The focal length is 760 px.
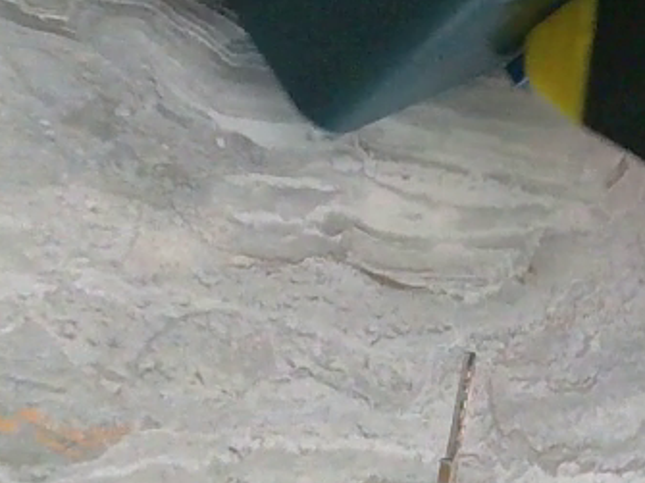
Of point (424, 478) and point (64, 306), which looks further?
point (424, 478)

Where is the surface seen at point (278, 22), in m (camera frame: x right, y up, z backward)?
(-0.010, 0.053, -0.188)

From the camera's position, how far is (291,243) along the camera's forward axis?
0.648 ft

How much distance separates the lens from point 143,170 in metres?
0.180

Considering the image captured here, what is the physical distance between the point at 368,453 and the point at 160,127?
95mm

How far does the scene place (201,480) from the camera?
166 mm

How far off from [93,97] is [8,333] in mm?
57

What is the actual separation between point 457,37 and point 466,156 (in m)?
0.082

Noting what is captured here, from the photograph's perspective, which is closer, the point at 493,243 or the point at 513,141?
the point at 493,243

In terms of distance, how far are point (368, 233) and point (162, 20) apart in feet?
0.250

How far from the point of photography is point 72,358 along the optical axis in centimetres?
15.9

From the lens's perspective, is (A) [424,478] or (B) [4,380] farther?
(A) [424,478]

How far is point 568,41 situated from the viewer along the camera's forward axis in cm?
19.5

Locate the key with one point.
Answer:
(455,433)

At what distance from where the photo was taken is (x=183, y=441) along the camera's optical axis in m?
0.167

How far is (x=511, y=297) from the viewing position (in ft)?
0.787

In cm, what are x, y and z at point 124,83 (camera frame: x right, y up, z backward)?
(-4.5, 3.6, -18.3)

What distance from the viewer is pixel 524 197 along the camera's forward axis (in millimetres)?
258
